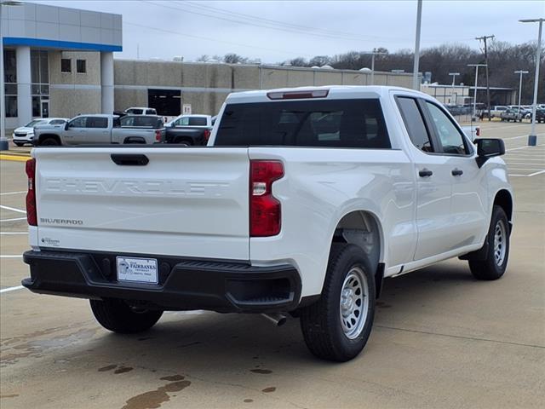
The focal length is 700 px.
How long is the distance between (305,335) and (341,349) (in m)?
0.27

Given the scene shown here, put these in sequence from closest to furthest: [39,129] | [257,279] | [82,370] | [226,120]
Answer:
[257,279] → [82,370] → [226,120] → [39,129]

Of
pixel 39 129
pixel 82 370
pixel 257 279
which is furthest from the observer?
pixel 39 129

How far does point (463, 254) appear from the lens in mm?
7133

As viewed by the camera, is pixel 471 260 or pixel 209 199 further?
pixel 471 260

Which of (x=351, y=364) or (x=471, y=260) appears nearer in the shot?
(x=351, y=364)

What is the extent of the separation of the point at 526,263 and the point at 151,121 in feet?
85.0

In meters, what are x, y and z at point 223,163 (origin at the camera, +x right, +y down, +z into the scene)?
(-0.30, -0.25, 4.32)

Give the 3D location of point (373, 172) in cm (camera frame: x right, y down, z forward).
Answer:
(76, -24, 526)

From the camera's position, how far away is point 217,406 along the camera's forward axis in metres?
4.25

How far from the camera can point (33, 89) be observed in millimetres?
54156

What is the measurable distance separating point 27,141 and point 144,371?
3696cm

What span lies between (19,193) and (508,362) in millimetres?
16174

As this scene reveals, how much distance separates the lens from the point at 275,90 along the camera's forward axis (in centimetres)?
648

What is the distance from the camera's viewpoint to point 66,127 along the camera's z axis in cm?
3312

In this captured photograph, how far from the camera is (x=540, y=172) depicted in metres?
24.2

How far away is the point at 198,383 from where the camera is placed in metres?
4.66

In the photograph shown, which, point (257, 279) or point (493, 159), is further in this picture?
point (493, 159)

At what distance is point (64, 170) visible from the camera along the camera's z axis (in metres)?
4.91

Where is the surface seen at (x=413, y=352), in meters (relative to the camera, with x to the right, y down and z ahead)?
(1.05, 1.10, 5.22)

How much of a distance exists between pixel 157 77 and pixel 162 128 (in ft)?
104

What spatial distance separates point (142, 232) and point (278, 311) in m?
1.04

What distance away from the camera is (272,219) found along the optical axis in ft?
14.0
